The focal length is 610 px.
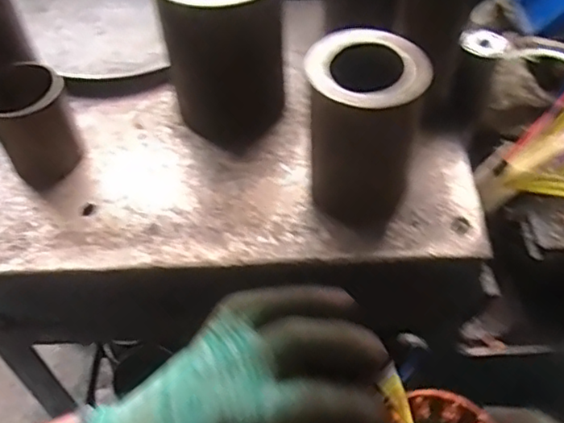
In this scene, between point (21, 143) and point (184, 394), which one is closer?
point (184, 394)

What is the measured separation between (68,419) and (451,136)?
0.410m

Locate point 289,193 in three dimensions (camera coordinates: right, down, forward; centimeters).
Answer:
(0.7, -1.6, 55.6)

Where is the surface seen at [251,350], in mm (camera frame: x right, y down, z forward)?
(-17, 77, 347)

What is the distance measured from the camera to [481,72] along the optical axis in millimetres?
564

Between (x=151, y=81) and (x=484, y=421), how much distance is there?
46.6 cm

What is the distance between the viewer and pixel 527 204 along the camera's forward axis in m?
0.637

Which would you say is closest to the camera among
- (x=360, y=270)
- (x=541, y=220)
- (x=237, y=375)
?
(x=237, y=375)

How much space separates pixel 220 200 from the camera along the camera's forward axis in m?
0.552

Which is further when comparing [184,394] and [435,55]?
[435,55]

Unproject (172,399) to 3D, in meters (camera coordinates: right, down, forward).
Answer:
(-0.062, 0.106, 0.353)

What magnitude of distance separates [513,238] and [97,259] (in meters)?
0.421

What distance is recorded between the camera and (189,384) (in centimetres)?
35.0

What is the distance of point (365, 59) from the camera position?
46.3 centimetres

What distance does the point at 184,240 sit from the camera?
52.5cm

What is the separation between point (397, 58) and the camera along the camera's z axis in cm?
46.2

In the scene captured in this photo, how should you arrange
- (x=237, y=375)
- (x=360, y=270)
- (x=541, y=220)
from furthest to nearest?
(x=541, y=220)
(x=360, y=270)
(x=237, y=375)

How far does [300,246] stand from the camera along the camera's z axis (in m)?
0.517

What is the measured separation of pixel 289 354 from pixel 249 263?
0.175m

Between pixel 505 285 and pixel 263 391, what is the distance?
40.9 centimetres

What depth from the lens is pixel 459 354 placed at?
64.9 centimetres

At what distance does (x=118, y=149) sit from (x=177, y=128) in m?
0.061
